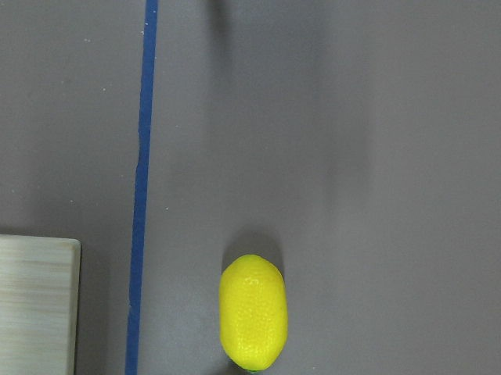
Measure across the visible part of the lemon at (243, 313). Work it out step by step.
Physical size ≈ 5.0 cm
Edge pixels: (219, 313), (287, 313)
Size in pixels = 287 − 219 = 68 px
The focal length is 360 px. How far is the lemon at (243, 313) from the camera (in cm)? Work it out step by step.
Distance = focal length × physical size / size in pixels = 360 × 5.0 / 68 = 26.5 cm
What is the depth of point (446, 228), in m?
0.307
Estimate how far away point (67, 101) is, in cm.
29.2
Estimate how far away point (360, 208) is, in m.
0.304
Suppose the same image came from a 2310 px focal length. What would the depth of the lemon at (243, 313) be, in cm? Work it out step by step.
Distance = focal length × physical size / size in pixels = 2310 × 5.0 / 68 = 169.9 cm
